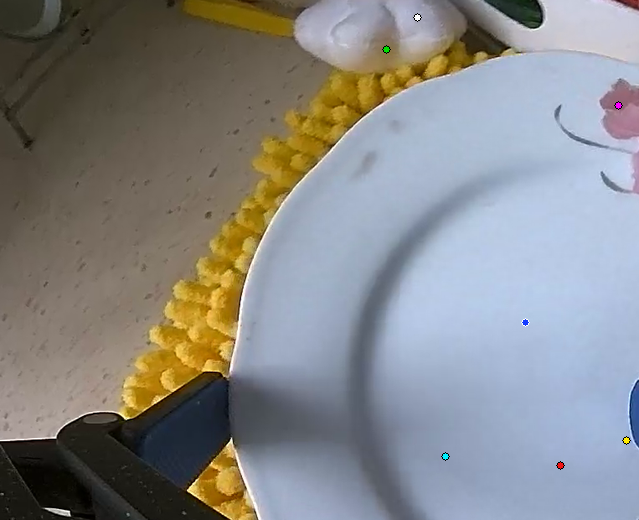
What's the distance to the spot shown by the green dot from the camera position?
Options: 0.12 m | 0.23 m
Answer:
0.23 m
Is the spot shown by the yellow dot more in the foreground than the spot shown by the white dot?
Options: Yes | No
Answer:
Yes
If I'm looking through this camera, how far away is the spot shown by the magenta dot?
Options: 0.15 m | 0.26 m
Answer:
0.15 m
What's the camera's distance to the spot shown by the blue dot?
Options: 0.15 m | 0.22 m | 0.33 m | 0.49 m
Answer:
0.15 m
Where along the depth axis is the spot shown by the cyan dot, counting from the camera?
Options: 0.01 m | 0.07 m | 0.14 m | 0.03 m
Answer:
0.14 m
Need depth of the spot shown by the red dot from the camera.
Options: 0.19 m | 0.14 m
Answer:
0.14 m
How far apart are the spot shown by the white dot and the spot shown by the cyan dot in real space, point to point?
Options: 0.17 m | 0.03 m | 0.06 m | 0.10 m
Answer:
0.17 m
